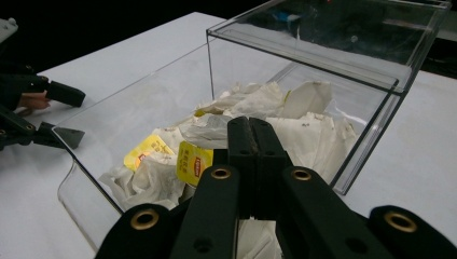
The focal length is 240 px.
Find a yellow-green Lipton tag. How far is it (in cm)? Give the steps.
Pixel: (153, 144)
Edges: (124, 161), (164, 143)
Size in pixels = √((164 − 124)² + (161 − 143)²) = 44 px
Physical size ≈ 3.2 cm
Distance = focal length × physical size ÷ size in pixels = 240 × 3.2 ÷ 44 = 17.5 cm
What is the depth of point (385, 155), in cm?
23.5
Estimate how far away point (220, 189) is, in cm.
6.5
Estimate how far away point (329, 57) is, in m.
0.33
